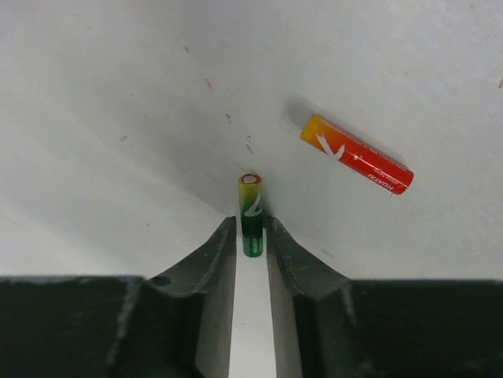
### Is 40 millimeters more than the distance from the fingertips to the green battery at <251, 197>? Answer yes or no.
yes

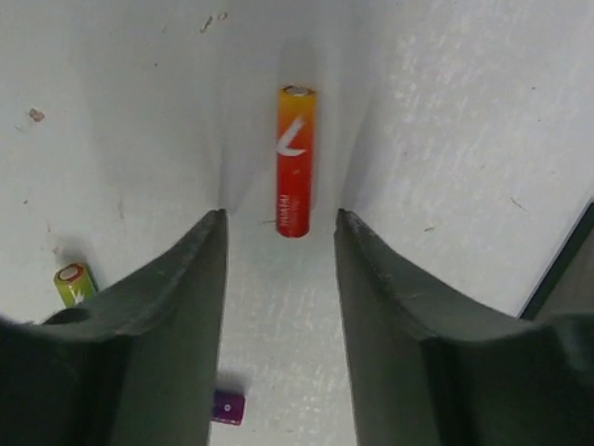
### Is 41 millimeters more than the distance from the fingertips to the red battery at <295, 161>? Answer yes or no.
yes

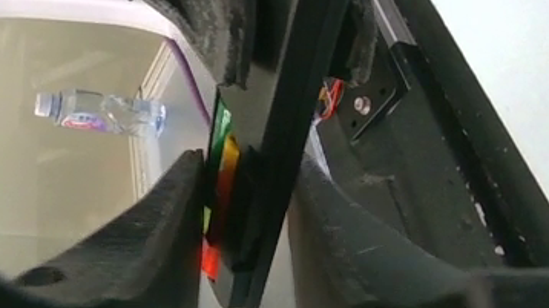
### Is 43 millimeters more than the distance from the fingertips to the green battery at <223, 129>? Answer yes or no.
yes

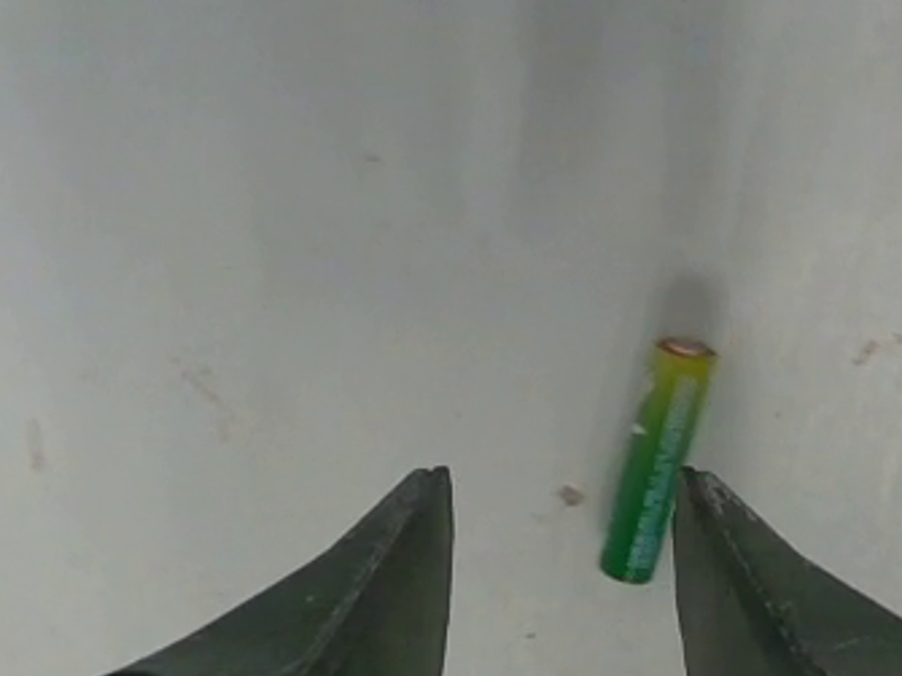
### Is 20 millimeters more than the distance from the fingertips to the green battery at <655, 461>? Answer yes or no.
no

